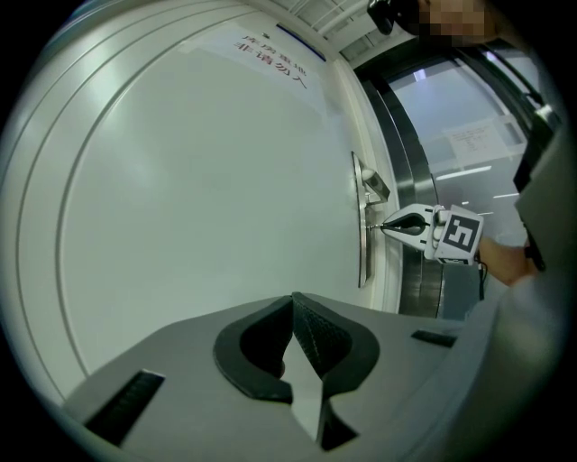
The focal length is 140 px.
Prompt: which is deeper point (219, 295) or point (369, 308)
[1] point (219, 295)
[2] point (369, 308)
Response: [2] point (369, 308)

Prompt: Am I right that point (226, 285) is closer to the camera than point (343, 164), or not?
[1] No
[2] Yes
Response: [2] Yes

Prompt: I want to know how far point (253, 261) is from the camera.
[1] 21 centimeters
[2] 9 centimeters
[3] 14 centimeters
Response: [3] 14 centimeters

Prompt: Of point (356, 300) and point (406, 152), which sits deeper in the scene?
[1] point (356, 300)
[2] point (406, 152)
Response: [2] point (406, 152)

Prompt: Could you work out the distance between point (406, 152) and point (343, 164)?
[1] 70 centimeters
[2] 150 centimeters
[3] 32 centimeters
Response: [1] 70 centimeters

